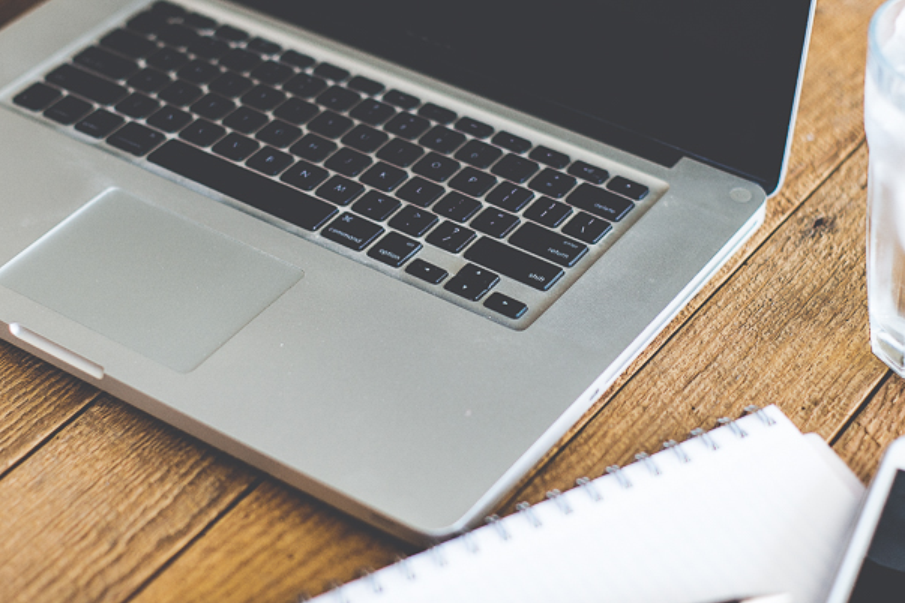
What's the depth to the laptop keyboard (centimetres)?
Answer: 74.9
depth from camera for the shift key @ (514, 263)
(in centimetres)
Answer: 70.1
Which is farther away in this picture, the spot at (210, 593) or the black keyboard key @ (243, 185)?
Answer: black keyboard key @ (243, 185)
